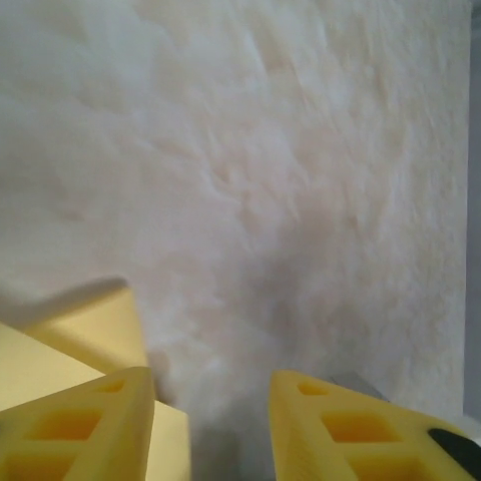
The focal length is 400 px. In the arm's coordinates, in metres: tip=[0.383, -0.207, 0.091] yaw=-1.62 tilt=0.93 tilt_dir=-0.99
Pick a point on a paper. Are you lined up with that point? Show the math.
Paper: pixel (43, 349)
Going straight down, the gripper lands at: (75, 345)
Offset right in the image ≈ -0.009 m
Offset up in the image ≈ 0.000 m
Image right, in the arm's axes = (cos(yaw), sin(yaw)) = (cos(-1.62), sin(-1.62)) = (-0.049, -0.999)
Image up, in the arm's axes = (-sin(yaw), cos(yaw)) = (0.999, -0.049)
Move = offset right · image right + offset up · image up = -0.009 · (-0.049, -0.999) + 0.000 · (0.999, -0.049) = (0.000, 0.009) m
New position = tip + move = (0.383, -0.207) + (0.000, 0.009) = (0.383, -0.198) m
Distance to move = √(0.000² + 0.009²) = 0.009 m
Lined up (within 0.02 m)? 0.009 < 0.02, so yes
